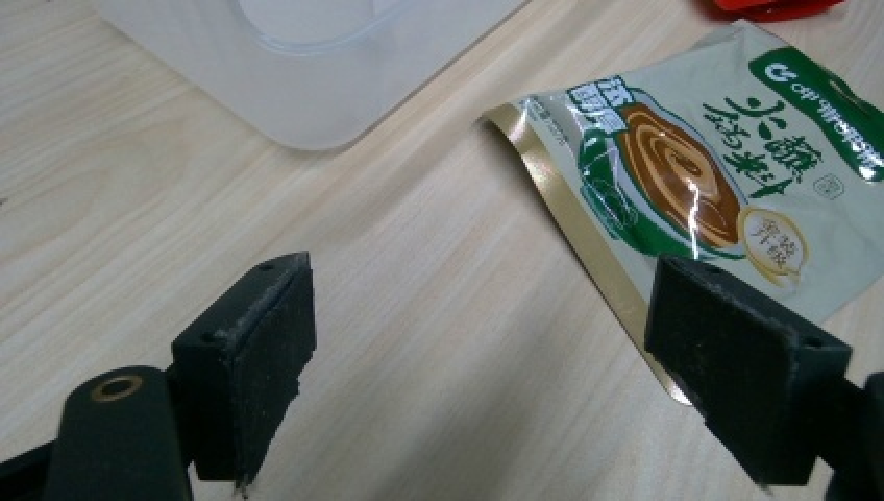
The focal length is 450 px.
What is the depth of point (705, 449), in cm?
12.8
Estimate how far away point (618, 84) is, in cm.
16.7
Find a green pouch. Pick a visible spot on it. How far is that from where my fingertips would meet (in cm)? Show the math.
Where the fingertips would meet: pixel (480, 280), depth: about 11.4 cm
Green pouch: pixel (720, 178), depth: about 15.9 cm
Ahead = object depth - fingertip depth = 15.9 - 11.4 = 4.5 cm
Right of the fingertips: about 8.9 cm
Down from the fingertips: about -3.3 cm
Total distance = sqrt(ahead^2 + right^2 + down^2) = sqrt(4.5^2 + 8.9^2 + (-3.3)^2) = 10.5 cm
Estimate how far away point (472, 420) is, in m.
0.126
